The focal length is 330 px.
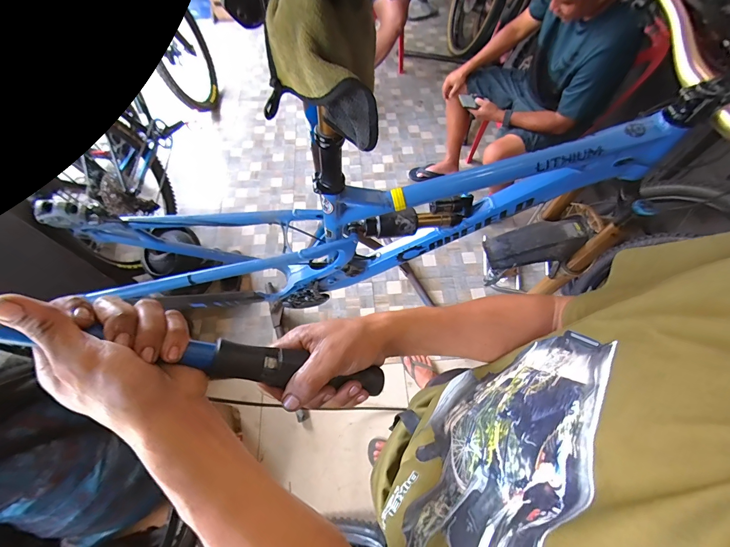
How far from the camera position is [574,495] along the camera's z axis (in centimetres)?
19.0

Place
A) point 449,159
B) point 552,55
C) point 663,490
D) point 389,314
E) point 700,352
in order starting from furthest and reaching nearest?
point 449,159
point 552,55
point 389,314
point 700,352
point 663,490

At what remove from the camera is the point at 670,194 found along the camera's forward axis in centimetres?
112.8

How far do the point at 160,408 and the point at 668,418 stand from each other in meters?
0.31

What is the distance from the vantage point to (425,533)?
0.30 m

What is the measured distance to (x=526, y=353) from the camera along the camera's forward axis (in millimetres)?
325

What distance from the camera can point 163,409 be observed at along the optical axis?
0.761 feet

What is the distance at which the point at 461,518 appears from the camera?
26.9cm

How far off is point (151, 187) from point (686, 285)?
232.0 cm

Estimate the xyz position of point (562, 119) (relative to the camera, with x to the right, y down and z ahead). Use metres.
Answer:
(0.743, -0.583, 1.234)

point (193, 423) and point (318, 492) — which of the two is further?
point (318, 492)

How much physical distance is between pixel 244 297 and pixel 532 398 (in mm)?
616

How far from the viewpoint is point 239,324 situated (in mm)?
1562

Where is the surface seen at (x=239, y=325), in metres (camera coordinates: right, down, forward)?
(-0.597, 0.250, 1.559)

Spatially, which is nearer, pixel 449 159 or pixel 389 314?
pixel 389 314

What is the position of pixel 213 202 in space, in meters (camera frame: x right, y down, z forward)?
(-0.880, -0.411, 1.896)

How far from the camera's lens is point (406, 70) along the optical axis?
7.610 feet

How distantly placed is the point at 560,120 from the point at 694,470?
1409mm

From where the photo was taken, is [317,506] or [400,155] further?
[400,155]

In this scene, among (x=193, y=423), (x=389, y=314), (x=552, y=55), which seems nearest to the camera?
(x=193, y=423)

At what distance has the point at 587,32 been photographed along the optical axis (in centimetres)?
104.4

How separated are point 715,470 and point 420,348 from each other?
23.7 centimetres

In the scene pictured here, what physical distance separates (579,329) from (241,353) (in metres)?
0.28
